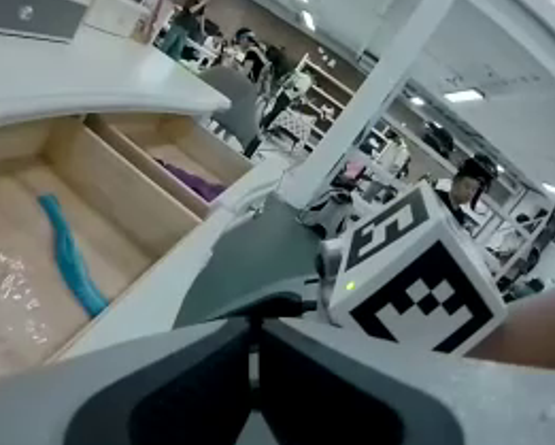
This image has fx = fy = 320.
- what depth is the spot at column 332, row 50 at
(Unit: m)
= 4.15
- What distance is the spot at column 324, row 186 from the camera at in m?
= 2.96
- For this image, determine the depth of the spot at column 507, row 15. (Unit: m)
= 2.09
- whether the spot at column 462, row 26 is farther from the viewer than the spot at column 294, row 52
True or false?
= false
